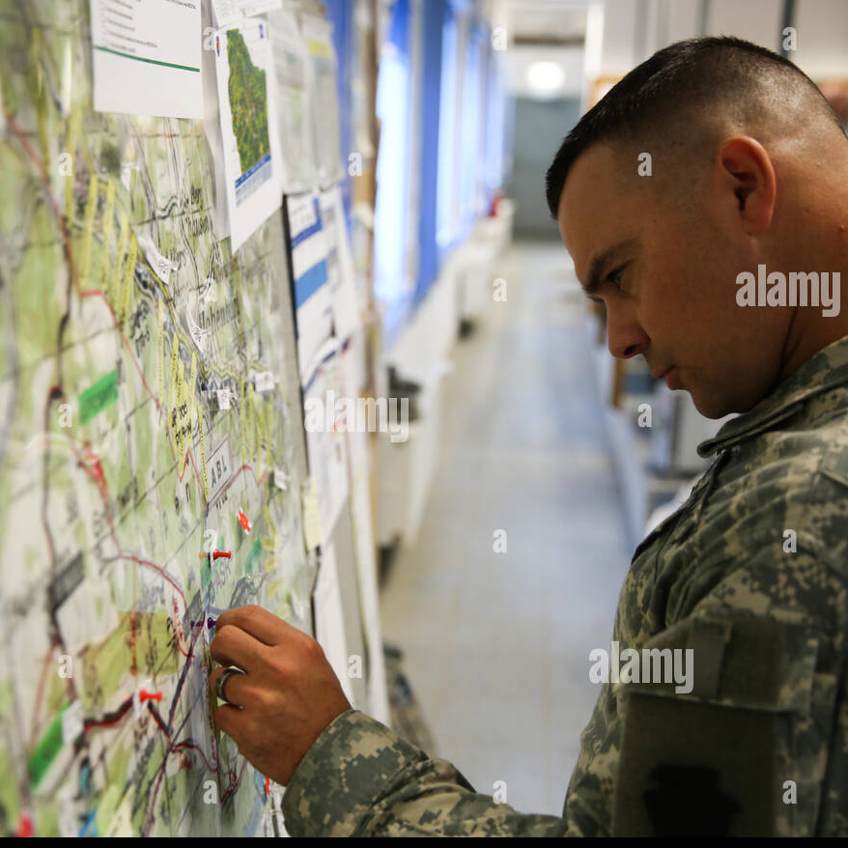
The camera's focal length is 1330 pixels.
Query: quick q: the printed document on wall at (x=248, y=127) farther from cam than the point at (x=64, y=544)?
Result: Yes
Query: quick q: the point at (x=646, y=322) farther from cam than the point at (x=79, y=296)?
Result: Yes
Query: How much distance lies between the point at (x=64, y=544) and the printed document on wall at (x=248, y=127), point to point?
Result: 49.2 cm
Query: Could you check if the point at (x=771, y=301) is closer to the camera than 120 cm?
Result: Yes
